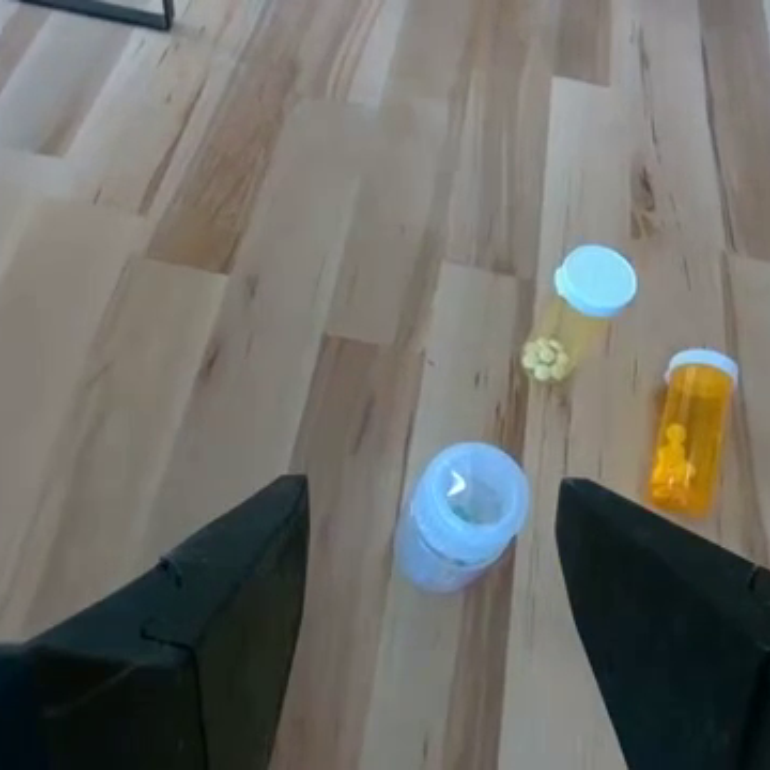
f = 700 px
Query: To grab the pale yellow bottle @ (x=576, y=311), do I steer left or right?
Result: right
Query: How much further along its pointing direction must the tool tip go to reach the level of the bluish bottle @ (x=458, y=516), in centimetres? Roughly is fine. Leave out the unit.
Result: 8
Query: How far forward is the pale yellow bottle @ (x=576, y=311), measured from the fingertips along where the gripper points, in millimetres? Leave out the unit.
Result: 142
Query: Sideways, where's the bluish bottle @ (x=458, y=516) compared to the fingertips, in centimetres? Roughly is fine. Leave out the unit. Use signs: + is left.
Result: -1
